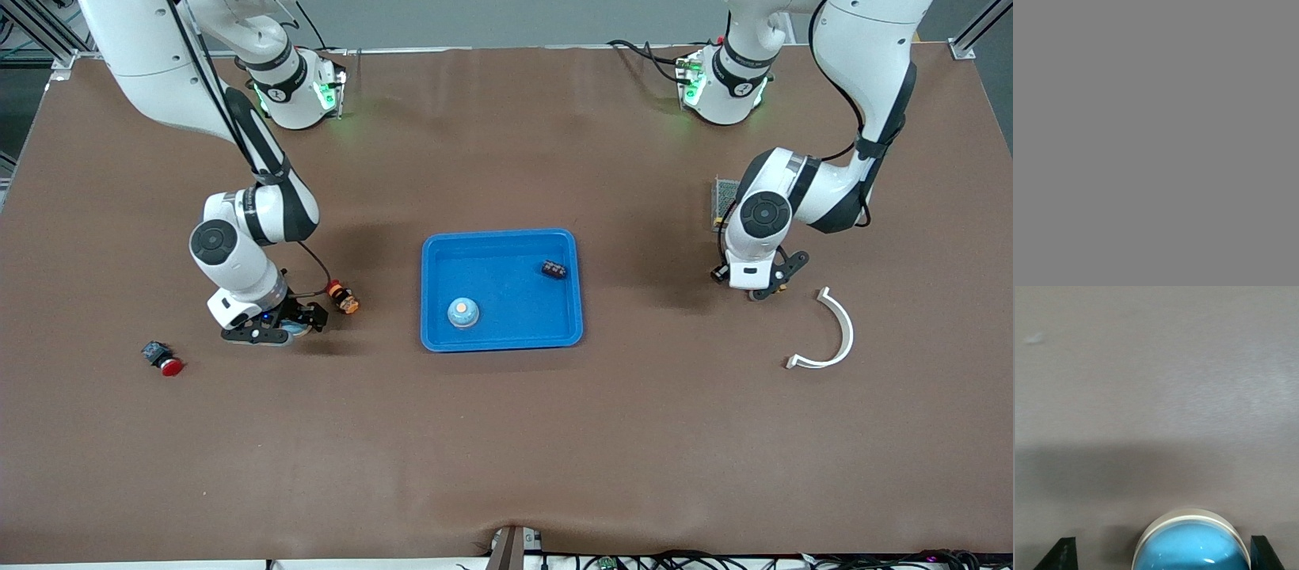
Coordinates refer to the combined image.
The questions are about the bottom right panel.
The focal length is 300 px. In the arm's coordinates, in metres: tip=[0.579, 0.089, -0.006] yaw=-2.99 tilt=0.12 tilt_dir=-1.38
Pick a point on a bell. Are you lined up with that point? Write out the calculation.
Bell: pixel (1191, 568)
Spot straight below the gripper: (1163, 542)
Gap right in the image ≈ 0.015 m
Gap up in the image ≈ 0.003 m
Image right, in the arm's axes = (cos(yaw), sin(yaw)) = (cos(-2.99), sin(-2.99)) = (-0.989, -0.151)
Image up, in the arm's axes = (-sin(yaw), cos(yaw)) = (0.151, -0.989)
Move = gap right × image right + gap up × image up = 0.015 × (-0.989, -0.151) + 0.003 × (0.151, -0.989) = (-0.014, -0.005) m
Target = tip + move = (0.579, 0.089) + (-0.014, -0.005) = (0.565, 0.084) m
Length of the move = √((-0.014)² + (-0.005)²) = 0.015 m
Lined up (within 0.02 m)? 0.015 < 0.02, so yes
